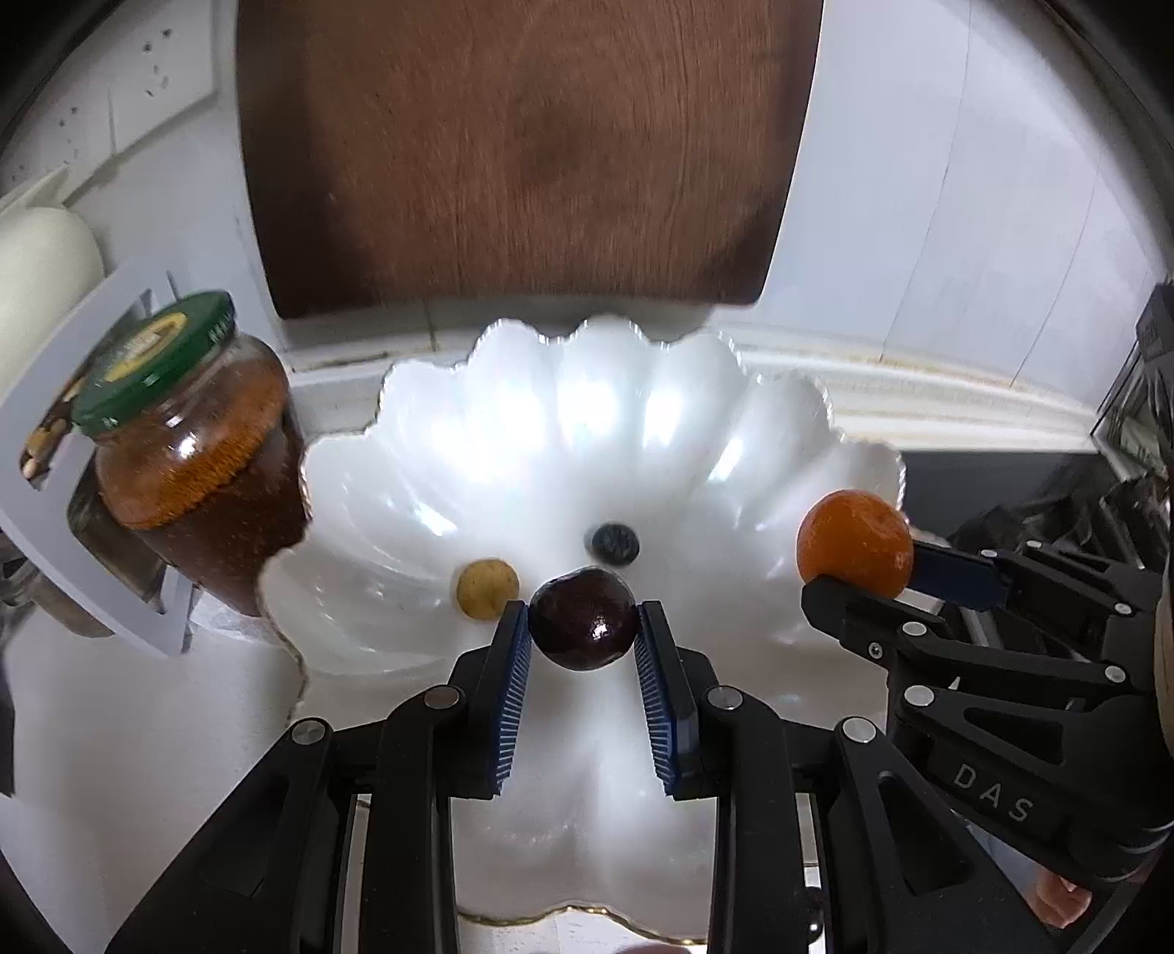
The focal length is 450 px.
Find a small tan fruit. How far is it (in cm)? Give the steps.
Position in the image: (486, 589)
Edges: (455, 590), (519, 590)
Apparent size = 519 - 455 = 64 px
Physical size: about 2.8 cm
Depth = focal length * physical size / apparent size = 450 * 2.8 / 64 = 19.7 cm
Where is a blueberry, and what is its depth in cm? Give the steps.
Position in the image: (615, 544)
Edges: (587, 531), (637, 556)
Apparent size = sqrt((637 - 587)^2 + (556 - 531)^2) = 56 px
Physical size: about 2.7 cm
Depth = focal length * physical size / apparent size = 450 * 2.7 / 56 = 21.7 cm
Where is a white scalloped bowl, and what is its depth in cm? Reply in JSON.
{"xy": [514, 441], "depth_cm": 24.3}
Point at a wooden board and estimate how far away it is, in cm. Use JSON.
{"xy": [529, 147], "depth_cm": 15.2}
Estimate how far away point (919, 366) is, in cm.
31.0
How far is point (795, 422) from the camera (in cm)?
23.3
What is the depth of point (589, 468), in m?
0.25
